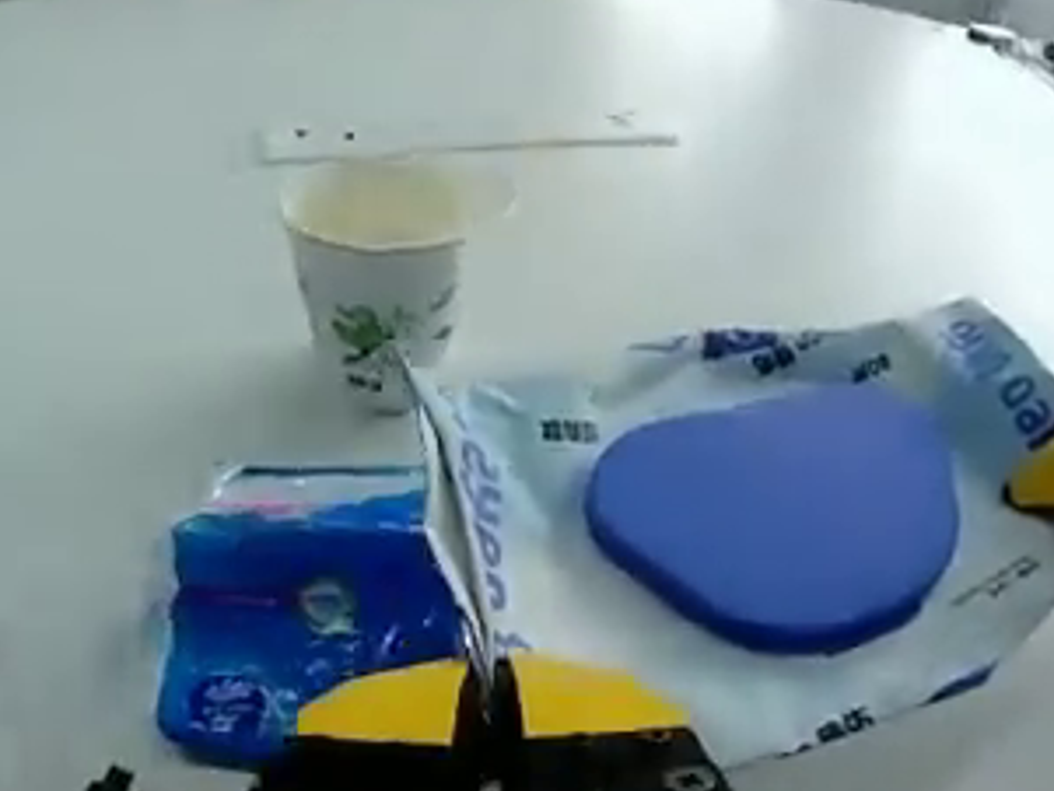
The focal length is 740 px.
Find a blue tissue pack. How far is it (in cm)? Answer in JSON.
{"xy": [313, 586], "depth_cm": 20.0}
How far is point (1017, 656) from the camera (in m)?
0.21
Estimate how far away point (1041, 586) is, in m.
0.15
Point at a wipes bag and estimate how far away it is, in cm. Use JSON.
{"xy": [516, 442], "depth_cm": 16.3}
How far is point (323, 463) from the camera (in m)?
0.26
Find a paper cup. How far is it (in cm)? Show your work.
Location: (376, 225)
Edge pixels: (330, 361), (410, 163)
Span in pixels = √((410 - 330)² + (361 - 163)²) = 214 px
True span ≈ 8.0 cm
Depth = focal length · true span / span in pixels = 740 · 8.0 / 214 = 27.7 cm
